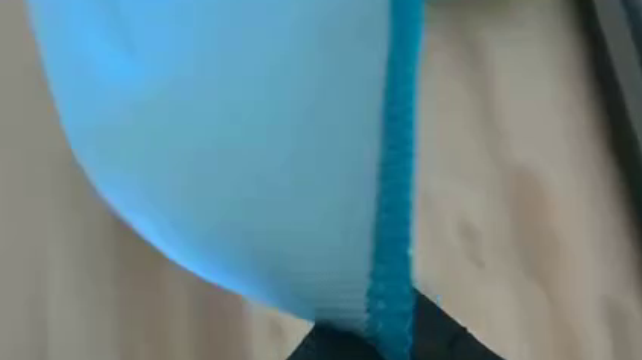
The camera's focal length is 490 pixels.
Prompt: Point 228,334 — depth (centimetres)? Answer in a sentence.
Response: Point 228,334 is at a depth of 32.4 cm.

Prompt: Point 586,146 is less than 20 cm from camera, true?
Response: No

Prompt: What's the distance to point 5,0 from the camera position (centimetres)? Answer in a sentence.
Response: Seen from the camera, point 5,0 lies at a depth of 36.0 cm.

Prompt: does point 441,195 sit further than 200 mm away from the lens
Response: Yes

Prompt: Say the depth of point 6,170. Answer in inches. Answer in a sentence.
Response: From where the picture was taken, point 6,170 is about 12.9 in away.

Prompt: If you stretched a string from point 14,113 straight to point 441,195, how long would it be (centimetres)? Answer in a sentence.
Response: The straight-line distance between point 14,113 and point 441,195 is 31.0 cm.

